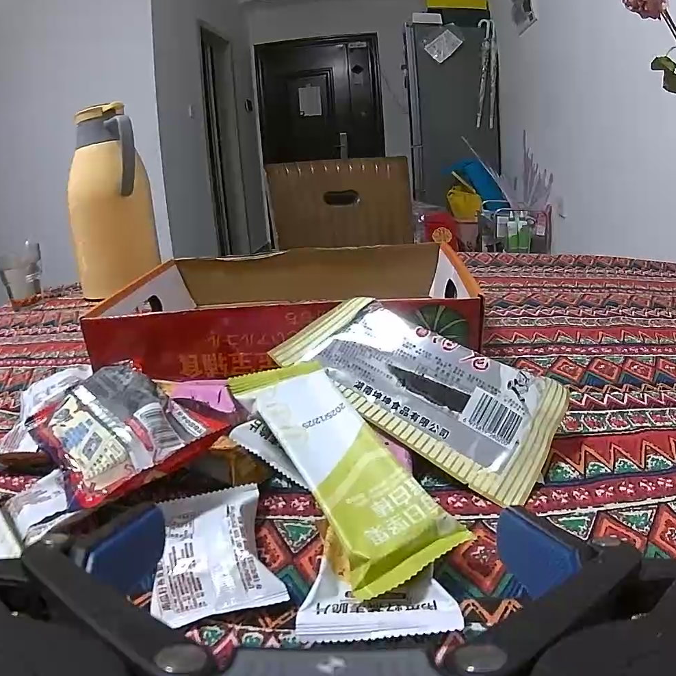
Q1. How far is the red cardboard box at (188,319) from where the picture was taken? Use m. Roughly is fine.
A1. roughly 0.38 meters

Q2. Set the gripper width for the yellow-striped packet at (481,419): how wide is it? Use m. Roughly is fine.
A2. roughly 0.07 meters

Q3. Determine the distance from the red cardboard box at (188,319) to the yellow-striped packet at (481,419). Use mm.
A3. roughly 229 millimeters

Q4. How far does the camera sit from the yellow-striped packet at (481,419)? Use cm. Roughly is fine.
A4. roughly 28 centimeters

